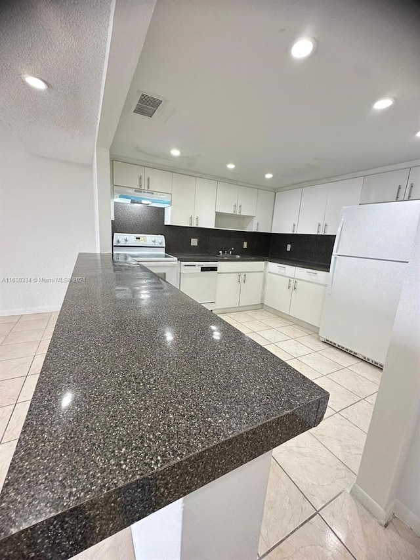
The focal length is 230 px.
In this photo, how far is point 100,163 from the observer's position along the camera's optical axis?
7.56 ft

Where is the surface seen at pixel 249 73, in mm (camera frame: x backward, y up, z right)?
(-1376, 1258, 242)

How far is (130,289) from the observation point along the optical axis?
1157 millimetres

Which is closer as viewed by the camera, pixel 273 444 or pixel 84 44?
pixel 273 444

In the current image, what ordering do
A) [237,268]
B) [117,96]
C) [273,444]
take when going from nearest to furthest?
1. [273,444]
2. [117,96]
3. [237,268]

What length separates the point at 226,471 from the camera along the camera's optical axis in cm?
36

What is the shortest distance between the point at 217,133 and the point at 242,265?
2.02 metres

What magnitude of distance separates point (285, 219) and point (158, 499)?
4.27 metres

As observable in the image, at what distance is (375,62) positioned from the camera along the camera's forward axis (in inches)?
48.5

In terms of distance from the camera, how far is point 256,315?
152 inches

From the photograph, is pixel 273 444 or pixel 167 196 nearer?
pixel 273 444

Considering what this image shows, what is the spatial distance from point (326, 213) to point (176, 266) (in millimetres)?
2380

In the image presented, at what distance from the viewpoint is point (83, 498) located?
0.25m

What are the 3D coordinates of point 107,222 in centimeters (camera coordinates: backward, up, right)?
(-251, 63, -114)

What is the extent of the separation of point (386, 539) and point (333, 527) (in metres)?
0.22

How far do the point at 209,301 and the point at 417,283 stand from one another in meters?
2.80

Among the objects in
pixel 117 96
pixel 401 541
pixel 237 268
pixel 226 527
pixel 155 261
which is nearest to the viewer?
pixel 226 527

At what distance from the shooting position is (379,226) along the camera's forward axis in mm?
2258

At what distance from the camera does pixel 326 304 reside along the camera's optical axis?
284 centimetres

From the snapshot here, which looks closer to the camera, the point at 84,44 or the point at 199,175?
the point at 84,44

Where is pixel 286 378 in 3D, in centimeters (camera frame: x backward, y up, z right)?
(-52, -22, 17)

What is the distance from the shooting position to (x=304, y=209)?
3.75m

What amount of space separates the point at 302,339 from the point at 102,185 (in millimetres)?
3029
